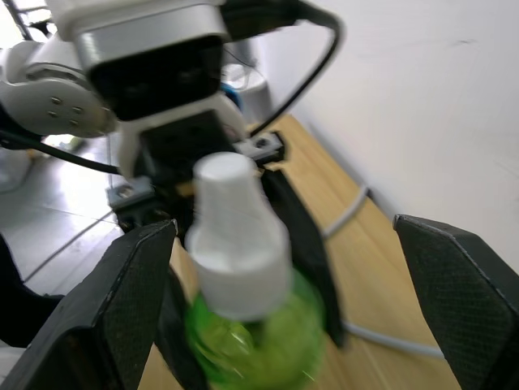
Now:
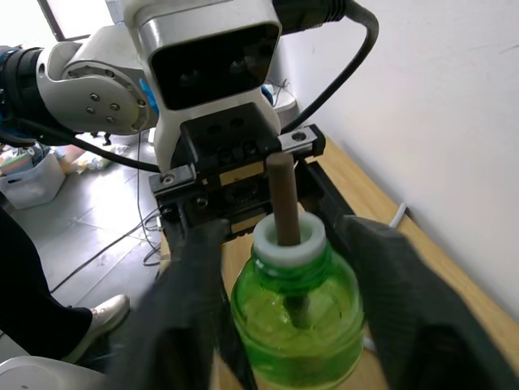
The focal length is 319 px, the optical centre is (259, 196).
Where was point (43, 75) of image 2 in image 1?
[1, 79]
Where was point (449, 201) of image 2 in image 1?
[404, 184]
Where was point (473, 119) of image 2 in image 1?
[421, 109]
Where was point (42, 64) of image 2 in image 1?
[0, 66]
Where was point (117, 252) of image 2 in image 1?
[92, 237]
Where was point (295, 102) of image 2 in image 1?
[266, 84]
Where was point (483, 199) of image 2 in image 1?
[431, 182]
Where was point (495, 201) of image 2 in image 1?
[440, 184]
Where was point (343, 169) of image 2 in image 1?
[310, 152]
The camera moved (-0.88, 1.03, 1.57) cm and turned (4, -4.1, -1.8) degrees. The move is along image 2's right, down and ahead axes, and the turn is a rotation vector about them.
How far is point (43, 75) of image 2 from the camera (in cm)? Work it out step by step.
Same point in image 1: (1, 79)
Lens distortion: too large to triangulate
Depth by eye ≈ 19.4 cm
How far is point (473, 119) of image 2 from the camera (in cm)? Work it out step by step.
Same point in image 1: (421, 109)
Lens distortion: small
Corrected for the turn = (421, 109) rotated by (-4, 4.1, 1.8) degrees = (450, 135)
Shift in x = 450 - 473 = -23 px
Pixels from centre = 450 - 259 = 191 px
Depth = (focal length * move right - pixels from centre * move ahead) / shift = (319 * (-0.88) - 191 * 1.57) / (-23) = (-280.72 - 299.87) / (-23) = -580.59 / (-23) = 25.2 cm
